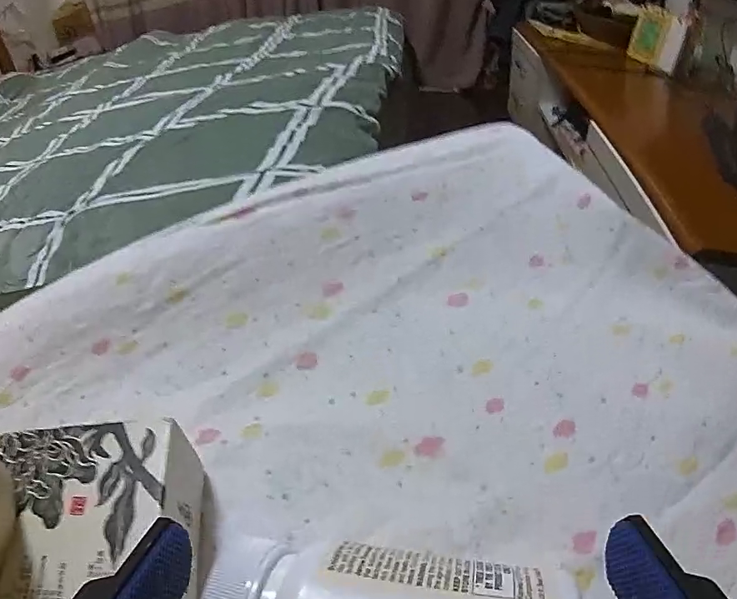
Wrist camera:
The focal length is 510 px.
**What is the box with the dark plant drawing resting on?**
The box is on a white cloth with pink and yellow spots.

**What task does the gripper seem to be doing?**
Reaching for a white bottle

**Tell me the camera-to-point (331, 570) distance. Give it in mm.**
Approximately 96 millimetres.

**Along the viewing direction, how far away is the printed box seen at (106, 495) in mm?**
Approximately 125 millimetres.

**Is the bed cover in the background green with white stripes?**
Yes, it is.

